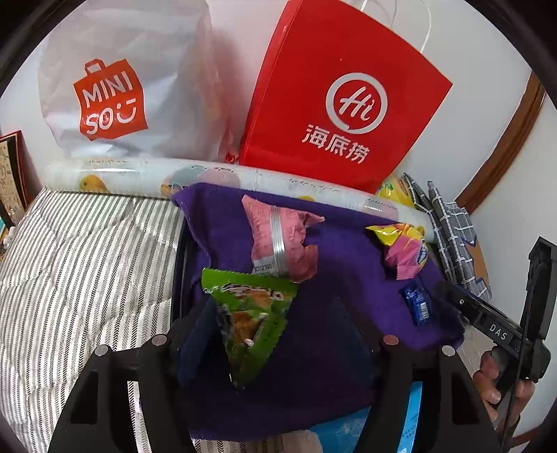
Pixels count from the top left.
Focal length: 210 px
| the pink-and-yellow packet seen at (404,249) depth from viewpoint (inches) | 8.5 |
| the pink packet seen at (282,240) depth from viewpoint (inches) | 6.3 |
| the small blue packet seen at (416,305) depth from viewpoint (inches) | 8.4 |
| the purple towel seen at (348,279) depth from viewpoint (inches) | 8.8 |
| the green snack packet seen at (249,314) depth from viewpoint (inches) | 4.9 |
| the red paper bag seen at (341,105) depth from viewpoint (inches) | 8.2 |
